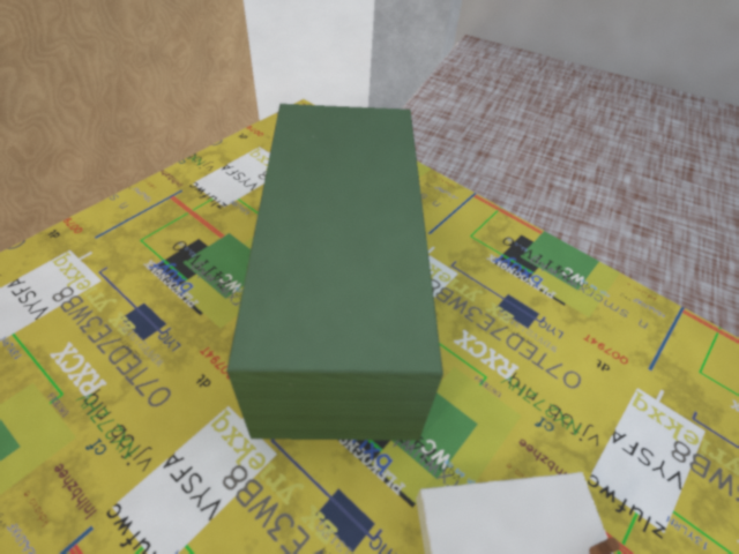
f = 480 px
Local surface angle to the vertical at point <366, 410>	0 deg
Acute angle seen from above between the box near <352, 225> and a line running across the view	89 deg
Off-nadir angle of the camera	40 deg
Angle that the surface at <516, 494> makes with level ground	0 deg
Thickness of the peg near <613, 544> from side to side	0.005 meters
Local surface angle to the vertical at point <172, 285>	90 deg
